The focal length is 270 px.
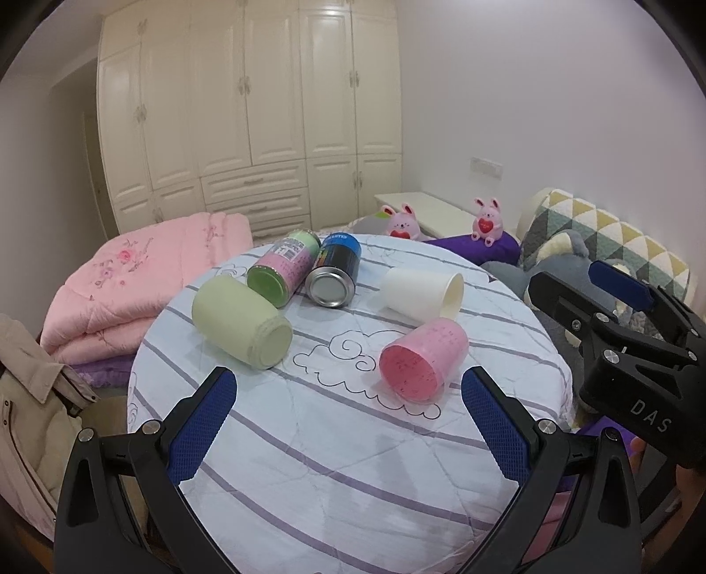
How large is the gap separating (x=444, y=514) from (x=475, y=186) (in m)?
1.58

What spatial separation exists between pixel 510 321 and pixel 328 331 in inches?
9.43

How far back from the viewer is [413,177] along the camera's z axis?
6.421 feet

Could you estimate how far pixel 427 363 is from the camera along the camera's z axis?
208mm

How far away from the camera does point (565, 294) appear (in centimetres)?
9.6

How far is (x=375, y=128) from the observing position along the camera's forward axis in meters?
1.85

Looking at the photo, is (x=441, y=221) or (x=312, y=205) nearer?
(x=441, y=221)

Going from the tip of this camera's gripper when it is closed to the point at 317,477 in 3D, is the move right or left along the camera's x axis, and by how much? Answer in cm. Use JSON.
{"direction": "left", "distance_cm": 2.3}

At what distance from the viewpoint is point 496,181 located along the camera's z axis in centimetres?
118.5

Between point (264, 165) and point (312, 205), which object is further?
point (312, 205)

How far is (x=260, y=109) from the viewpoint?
1527 millimetres

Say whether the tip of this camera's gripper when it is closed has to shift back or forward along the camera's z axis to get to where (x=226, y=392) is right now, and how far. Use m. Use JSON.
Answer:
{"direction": "back", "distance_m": 0.032}

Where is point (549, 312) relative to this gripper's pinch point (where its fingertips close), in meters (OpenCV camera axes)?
(0.098, -0.024, -0.025)

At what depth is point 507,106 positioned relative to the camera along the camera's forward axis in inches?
36.62

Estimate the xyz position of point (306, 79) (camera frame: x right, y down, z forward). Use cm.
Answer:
(-29.5, -150.1, 149.6)

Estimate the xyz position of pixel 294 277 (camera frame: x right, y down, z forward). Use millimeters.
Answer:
(-71, -17, 356)

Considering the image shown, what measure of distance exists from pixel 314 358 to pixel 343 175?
77.13 inches

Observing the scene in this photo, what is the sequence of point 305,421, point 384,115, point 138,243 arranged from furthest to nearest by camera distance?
point 384,115, point 138,243, point 305,421

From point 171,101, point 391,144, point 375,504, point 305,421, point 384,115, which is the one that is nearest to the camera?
point 375,504

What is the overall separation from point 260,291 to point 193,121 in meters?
1.85

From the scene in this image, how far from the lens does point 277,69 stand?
138.8 centimetres

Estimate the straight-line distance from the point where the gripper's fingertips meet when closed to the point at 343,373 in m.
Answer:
0.14

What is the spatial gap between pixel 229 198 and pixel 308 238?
67.06 inches

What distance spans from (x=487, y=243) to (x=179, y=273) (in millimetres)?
1078

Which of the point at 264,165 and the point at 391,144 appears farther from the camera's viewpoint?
the point at 391,144

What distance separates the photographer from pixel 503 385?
233 mm

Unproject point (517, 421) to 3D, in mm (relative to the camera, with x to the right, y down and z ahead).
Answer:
(55, 42, 67)
